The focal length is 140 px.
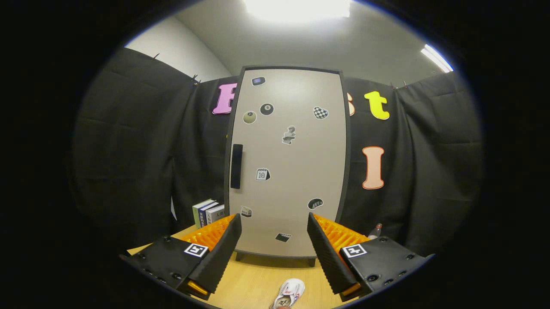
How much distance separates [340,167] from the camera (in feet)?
1.278

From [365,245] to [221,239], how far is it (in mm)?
108

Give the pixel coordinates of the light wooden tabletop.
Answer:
(253, 287)

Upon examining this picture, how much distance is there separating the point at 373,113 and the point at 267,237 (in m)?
1.022

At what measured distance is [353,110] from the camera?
793 millimetres

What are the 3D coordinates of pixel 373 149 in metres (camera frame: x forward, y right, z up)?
(0.774, 0.619, 0.077)

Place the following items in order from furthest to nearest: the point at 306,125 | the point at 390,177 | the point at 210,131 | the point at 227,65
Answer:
the point at 227,65
the point at 210,131
the point at 390,177
the point at 306,125

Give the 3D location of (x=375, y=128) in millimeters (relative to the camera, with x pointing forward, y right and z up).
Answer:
(763, 653, 244)

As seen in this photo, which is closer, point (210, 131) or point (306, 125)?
point (306, 125)

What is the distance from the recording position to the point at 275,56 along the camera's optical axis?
172.7 cm

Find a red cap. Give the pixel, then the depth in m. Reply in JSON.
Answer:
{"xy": [378, 226], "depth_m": 0.533}

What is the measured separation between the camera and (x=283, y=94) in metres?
0.408

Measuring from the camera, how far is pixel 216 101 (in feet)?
3.115

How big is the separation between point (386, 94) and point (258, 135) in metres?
1.050

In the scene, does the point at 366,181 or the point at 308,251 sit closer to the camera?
the point at 308,251

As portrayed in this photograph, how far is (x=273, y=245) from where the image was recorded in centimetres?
42.6

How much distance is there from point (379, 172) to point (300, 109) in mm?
757

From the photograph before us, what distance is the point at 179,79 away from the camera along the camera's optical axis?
864mm

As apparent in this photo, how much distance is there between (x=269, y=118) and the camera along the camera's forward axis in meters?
0.412
